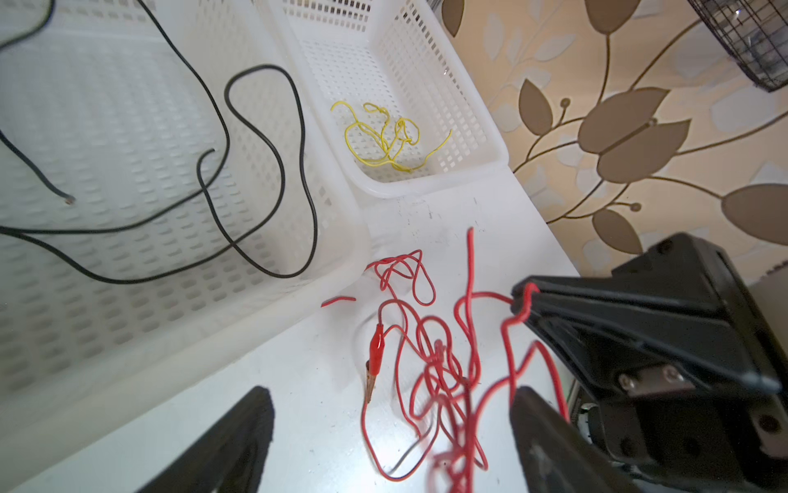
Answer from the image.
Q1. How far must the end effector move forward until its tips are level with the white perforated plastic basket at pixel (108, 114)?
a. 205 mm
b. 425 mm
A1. a

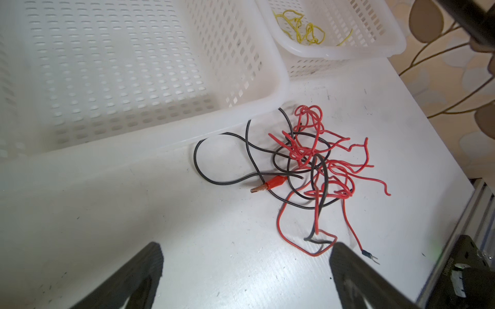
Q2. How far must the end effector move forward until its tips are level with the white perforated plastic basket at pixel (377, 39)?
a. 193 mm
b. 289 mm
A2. b

